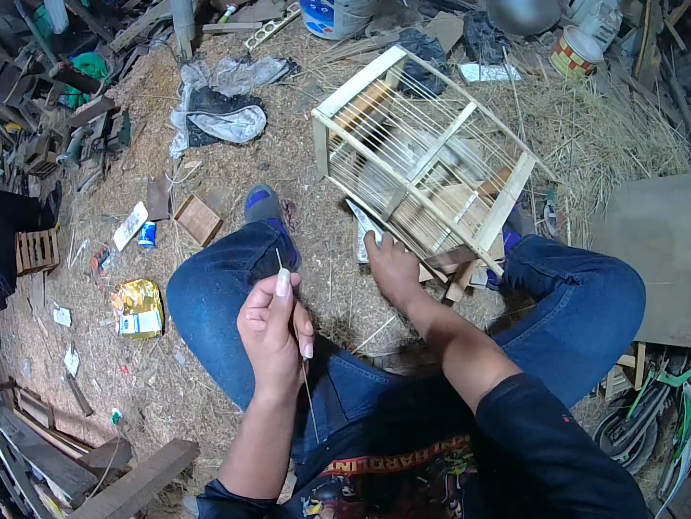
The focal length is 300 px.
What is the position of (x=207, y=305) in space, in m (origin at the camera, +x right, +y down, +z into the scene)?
(-0.186, 0.061, 0.366)

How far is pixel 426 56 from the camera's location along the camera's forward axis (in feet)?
2.538

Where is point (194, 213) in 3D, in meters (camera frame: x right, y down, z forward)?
(-0.502, -0.160, 0.894)

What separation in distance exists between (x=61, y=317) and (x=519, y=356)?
1.891m

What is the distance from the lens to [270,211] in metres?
0.830

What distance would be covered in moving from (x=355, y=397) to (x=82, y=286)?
1360mm

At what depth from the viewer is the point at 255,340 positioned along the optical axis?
280 mm

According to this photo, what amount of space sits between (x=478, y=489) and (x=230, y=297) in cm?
37.6

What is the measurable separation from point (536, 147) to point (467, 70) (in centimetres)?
34.0

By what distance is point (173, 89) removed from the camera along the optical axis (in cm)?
84.4

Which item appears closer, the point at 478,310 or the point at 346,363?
the point at 346,363

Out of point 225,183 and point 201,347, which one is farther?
point 225,183

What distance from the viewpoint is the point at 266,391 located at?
285 mm

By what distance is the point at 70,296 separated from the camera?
983 mm

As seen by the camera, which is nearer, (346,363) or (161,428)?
(346,363)

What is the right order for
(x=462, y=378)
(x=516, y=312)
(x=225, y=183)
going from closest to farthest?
(x=462, y=378) < (x=516, y=312) < (x=225, y=183)

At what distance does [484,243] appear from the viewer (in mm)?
374

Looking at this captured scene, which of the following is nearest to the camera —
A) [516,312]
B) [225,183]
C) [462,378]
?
[462,378]

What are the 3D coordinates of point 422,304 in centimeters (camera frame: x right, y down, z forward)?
(12.8, 7.3, 47.5)

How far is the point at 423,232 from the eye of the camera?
574 mm

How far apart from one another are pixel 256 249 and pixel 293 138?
0.461 m

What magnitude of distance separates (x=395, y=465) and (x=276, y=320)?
0.231 m

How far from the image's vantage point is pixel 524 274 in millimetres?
575
